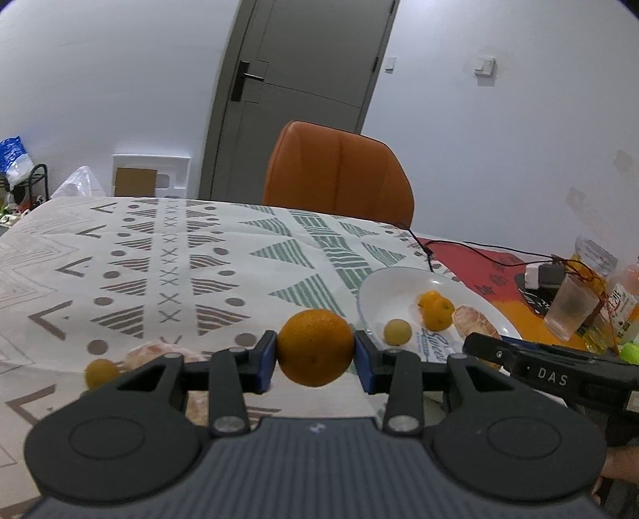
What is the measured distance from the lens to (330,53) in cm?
139.7

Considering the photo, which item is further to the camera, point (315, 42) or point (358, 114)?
point (358, 114)

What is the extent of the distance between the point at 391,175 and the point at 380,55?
1.21 m

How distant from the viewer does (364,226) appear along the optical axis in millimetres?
560

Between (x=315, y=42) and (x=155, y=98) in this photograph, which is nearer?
(x=155, y=98)

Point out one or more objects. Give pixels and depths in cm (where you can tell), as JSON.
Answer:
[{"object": "orange chair", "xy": [340, 172], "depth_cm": 83.2}, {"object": "peeled segment", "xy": [156, 351]}, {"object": "glass", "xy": [567, 308]}, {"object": "white plate", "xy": [383, 292], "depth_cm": 31.6}, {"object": "mandarin", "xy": [435, 311], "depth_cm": 30.2}, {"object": "small yellow fruit", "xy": [100, 371], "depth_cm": 14.6}]

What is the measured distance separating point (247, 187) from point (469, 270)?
1434mm

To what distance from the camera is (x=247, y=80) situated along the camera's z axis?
4.437ft

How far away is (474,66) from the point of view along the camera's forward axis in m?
0.89

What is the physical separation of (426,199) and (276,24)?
1246mm

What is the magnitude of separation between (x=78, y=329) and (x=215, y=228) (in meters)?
0.24

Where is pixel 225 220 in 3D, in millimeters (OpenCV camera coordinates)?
(-135, -68, 419)

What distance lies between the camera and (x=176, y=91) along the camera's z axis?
1.25 metres

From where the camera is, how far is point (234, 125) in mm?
1471

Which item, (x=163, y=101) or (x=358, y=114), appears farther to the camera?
(x=358, y=114)

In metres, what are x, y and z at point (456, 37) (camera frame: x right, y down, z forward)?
(0.640, -1.048, 0.941)

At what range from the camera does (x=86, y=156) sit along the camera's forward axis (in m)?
1.22

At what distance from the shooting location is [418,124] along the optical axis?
1.26 meters
